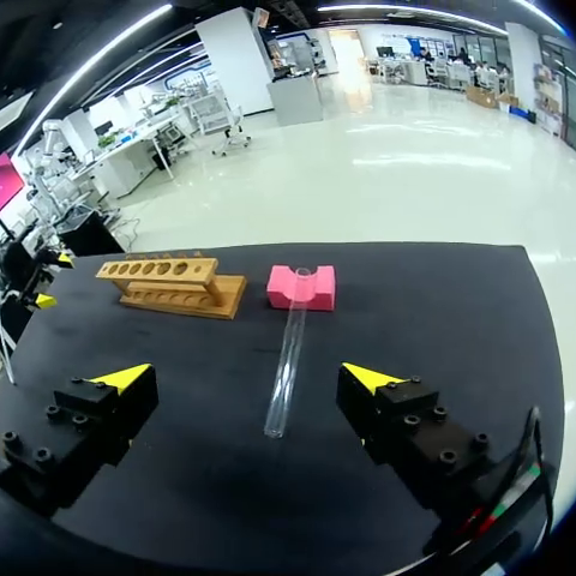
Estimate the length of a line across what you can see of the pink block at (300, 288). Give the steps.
Real span: about 8.0 cm
Endpoints: (267, 288), (334, 288)
Span in pixels = 334 - 267 = 67 px
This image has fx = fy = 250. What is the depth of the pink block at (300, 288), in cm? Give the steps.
Distance = focal length * real span / span in pixels = 250 * 8.0 / 67 = 29.9 cm
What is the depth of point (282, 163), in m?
2.426
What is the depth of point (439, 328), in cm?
23.7
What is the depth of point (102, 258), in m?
0.595
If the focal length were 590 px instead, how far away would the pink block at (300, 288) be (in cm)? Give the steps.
Distance = focal length * real span / span in pixels = 590 * 8.0 / 67 = 70.4 cm
